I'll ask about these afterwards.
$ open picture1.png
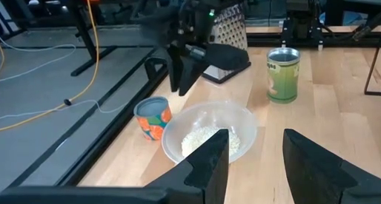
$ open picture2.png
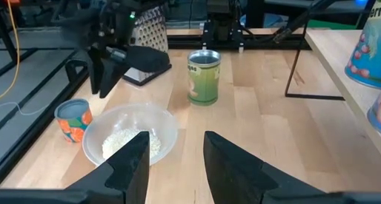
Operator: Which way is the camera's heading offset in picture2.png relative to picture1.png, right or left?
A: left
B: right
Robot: B
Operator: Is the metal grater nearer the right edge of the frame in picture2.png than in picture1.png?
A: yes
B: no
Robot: B
